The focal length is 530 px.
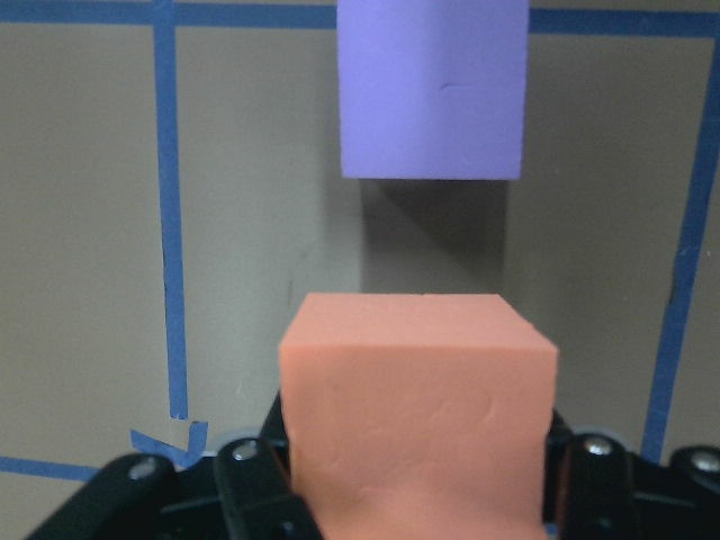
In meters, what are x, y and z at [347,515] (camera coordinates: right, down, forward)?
(-0.005, 0.055, 0.116)

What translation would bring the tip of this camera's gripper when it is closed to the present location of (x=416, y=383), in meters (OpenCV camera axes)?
(-0.001, -0.015, -0.049)

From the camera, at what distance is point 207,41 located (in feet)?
0.772

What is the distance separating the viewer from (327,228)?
0.250 meters

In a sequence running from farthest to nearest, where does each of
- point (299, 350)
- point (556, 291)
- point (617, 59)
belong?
point (556, 291) → point (617, 59) → point (299, 350)

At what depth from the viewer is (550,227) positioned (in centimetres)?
24.0

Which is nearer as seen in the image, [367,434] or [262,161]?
[367,434]

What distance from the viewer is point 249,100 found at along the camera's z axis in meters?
0.240

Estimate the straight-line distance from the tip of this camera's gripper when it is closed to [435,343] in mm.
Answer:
53

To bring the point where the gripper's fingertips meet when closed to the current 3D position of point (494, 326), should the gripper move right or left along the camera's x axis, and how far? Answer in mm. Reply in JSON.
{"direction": "right", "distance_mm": 19}

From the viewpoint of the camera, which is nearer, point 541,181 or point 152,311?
point 541,181

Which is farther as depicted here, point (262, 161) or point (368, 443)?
point (262, 161)

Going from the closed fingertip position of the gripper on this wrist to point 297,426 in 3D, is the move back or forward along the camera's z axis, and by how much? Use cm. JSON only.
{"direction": "back", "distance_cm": 4.6}

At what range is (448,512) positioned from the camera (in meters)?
0.115

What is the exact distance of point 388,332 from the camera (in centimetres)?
11.8

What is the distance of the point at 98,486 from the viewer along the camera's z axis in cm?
10.2

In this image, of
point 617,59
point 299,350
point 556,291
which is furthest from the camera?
point 556,291

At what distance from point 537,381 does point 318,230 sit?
157 mm

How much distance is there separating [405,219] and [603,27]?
116mm

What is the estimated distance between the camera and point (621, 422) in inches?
10.16

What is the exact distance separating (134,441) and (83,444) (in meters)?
0.030

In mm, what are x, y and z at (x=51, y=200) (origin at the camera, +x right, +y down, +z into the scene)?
(-158, -34, 260)

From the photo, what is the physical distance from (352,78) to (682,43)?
0.478 feet

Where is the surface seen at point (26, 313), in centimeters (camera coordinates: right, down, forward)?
(-18.0, 2.4, 27.6)

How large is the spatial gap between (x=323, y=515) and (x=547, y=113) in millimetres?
200

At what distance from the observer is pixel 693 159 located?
0.746 ft

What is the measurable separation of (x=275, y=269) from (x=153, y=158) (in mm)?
78
